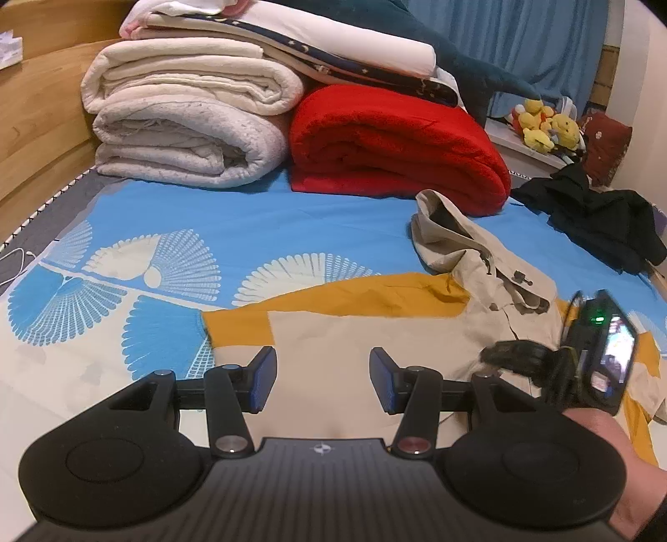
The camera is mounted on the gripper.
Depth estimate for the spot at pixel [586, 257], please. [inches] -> Approximately 28.1 inches.
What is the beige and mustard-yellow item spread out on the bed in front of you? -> It is a jacket laid out on the bed.
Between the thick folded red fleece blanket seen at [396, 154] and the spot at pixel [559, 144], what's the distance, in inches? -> 45.6 inches or so.
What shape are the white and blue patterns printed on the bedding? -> They are shaped like open fans or scallop shells.
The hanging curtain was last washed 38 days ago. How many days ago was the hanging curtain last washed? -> The curtain was last washed 38 days ago.
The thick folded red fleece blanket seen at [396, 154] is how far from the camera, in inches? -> 25.4 inches.
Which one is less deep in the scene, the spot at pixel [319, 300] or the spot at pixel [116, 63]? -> Pretty sure it's the spot at pixel [319, 300].
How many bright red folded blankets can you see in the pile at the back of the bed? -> Just one
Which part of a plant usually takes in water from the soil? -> The roots
